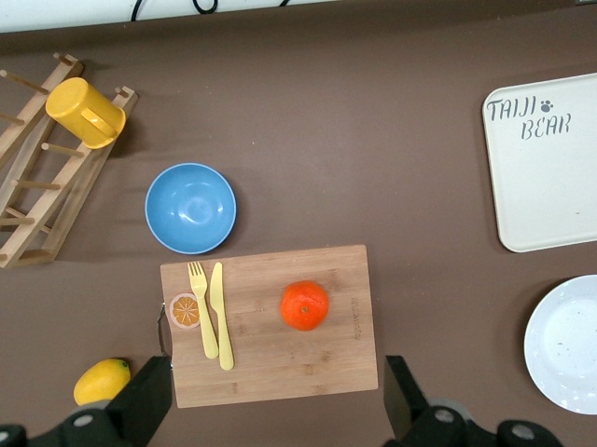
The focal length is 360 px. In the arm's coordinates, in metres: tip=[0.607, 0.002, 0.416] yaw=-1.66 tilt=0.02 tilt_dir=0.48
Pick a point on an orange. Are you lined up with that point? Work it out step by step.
Orange: at (305, 305)
Where the gripper would land: (298, 247)
Gap right in the image: about 0.010 m
Gap up in the image: about -0.076 m
Image right, in the arm's axes = (cos(yaw), sin(yaw)) = (cos(-1.66), sin(-1.66)) = (-0.089, -0.996)
Image up, in the arm's axes = (-sin(yaw), cos(yaw)) = (0.996, -0.089)
Move = gap right * image right + gap up * image up = 0.010 * (-0.089, -0.996) + (-0.076) * (0.996, -0.089) = (-0.077, -0.003) m
Target = tip + move = (0.607, 0.002) + (-0.077, -0.003) = (0.530, -0.001) m
Length of the move = sqrt((-0.077)^2 + (-0.003)^2) = 0.077 m
Lined up (within 0.02 m)? 0.077 >= 0.02, so no
